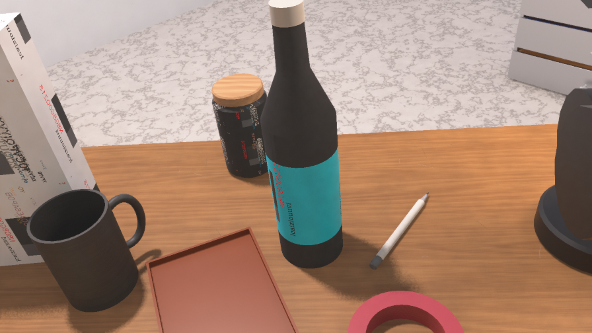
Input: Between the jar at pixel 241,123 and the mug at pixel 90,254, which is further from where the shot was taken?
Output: the jar
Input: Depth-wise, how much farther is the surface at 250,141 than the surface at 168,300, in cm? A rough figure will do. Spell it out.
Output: twelve centimetres
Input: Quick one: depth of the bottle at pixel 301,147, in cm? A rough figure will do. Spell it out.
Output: forty-seven centimetres
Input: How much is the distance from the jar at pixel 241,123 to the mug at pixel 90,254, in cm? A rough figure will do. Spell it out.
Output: twenty-five centimetres
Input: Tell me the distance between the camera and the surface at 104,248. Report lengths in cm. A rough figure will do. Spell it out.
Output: fifty-two centimetres
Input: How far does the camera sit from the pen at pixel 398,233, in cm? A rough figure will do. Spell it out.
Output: fifty-nine centimetres
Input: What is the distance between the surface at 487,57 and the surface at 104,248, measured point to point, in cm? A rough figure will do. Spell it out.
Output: two hundred twenty-one centimetres
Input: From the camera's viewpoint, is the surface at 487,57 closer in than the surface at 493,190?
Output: no
